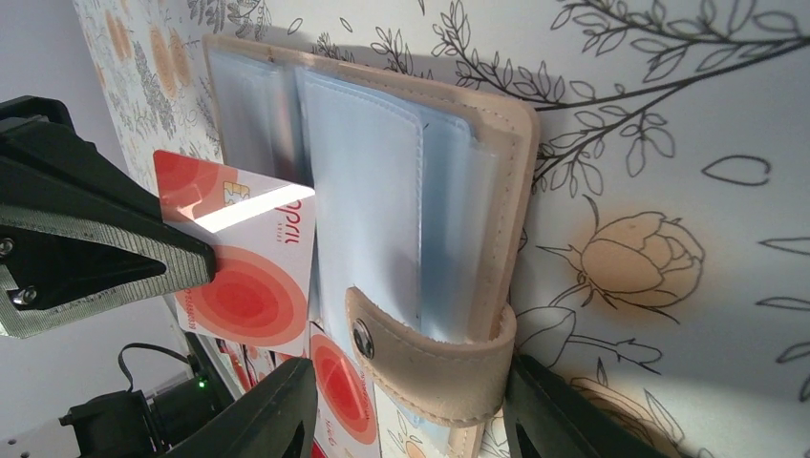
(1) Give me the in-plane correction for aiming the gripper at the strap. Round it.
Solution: right: 1 cm / up: 1 cm
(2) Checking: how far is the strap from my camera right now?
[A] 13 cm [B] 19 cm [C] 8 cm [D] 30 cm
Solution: C
